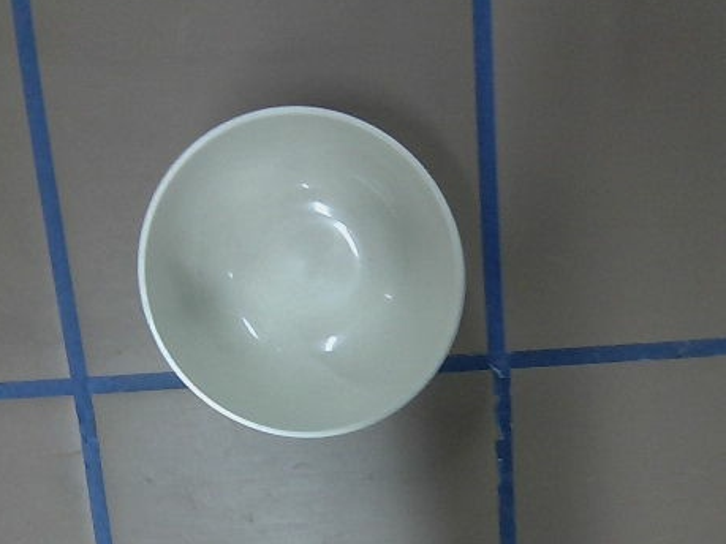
the bowl at (301,263) est. width ... 16 cm
